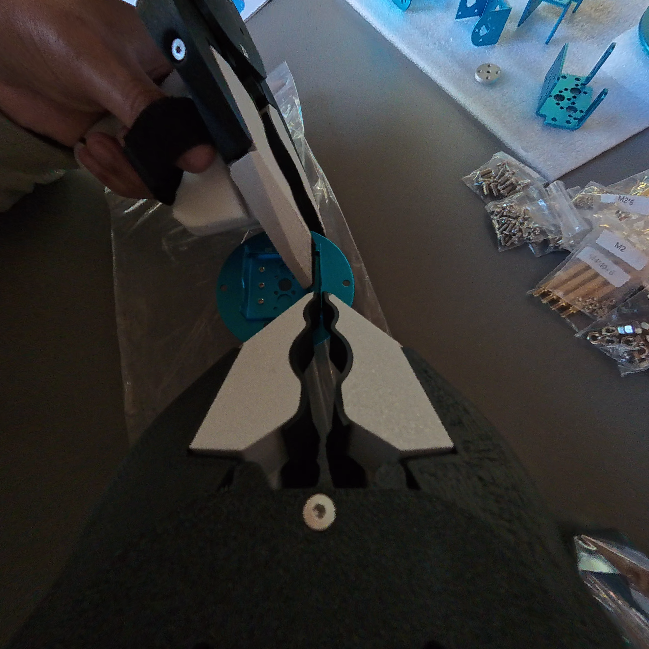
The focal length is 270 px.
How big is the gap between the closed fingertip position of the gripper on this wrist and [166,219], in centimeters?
15.4

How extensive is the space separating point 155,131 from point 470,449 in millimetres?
165

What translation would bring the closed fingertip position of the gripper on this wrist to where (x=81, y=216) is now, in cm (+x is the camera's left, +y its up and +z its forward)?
(19.6, 7.2, 6.9)

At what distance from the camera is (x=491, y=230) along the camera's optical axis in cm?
19.4

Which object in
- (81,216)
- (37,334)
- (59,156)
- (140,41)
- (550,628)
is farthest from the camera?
(81,216)

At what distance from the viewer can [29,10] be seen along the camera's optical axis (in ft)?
0.353

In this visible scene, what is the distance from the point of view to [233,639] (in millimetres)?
37

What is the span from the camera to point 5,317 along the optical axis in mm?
197

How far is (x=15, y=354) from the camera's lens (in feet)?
0.618

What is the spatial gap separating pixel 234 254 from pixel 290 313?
74mm

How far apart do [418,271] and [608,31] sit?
0.960 feet

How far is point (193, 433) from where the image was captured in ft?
0.221

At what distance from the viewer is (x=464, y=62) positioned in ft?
0.789

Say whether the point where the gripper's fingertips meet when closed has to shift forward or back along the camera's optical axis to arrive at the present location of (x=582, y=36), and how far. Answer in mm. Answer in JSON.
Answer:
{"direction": "forward", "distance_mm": 88}

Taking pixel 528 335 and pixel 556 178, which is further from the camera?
pixel 556 178

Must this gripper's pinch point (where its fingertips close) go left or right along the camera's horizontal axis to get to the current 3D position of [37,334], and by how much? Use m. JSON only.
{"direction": "left", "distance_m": 0.201}

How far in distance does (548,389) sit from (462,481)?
145mm

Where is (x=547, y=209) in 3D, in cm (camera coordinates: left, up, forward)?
(-15.1, 7.8, 18.4)

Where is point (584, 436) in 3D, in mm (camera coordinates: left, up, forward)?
(-145, -62, 152)

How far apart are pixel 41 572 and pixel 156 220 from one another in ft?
0.749

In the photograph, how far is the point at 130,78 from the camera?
116mm

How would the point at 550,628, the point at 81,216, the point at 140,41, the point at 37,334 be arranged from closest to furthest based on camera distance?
the point at 550,628, the point at 140,41, the point at 37,334, the point at 81,216

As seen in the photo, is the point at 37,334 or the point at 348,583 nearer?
the point at 348,583

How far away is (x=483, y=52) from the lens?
24.2 centimetres

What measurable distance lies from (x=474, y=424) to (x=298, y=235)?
0.108 metres

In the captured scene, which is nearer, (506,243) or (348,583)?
(348,583)

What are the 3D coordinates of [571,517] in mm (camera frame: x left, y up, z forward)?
(-128, -99, 141)
